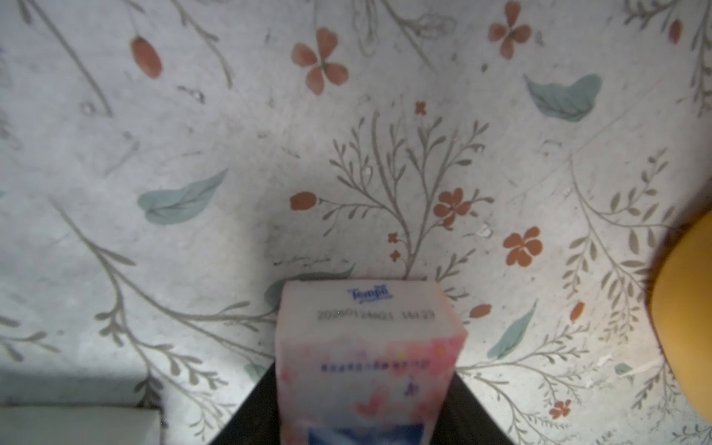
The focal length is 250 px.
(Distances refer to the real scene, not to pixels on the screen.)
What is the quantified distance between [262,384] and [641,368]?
19.1cm

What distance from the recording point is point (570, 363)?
0.122 metres

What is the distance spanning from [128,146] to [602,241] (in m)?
0.165

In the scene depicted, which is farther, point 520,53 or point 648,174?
point 648,174

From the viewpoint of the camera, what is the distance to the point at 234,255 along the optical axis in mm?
79

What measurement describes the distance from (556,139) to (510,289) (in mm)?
54

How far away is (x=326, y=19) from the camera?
0.063 meters

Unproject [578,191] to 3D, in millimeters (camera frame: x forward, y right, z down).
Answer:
(92, 82, -11)

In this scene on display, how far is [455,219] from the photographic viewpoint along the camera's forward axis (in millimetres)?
87

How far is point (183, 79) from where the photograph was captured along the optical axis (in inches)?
2.47

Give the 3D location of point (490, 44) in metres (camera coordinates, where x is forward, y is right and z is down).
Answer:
(0.071, 0.038, -0.047)

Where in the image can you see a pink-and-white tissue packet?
(369,319)

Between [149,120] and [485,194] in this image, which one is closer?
[149,120]

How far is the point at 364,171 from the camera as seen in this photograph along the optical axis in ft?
0.252

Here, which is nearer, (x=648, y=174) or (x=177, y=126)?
(x=177, y=126)

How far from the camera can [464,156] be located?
0.080m

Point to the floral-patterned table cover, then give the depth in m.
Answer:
(193,115), 0.065 m

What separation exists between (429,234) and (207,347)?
86 mm

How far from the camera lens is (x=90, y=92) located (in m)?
0.061
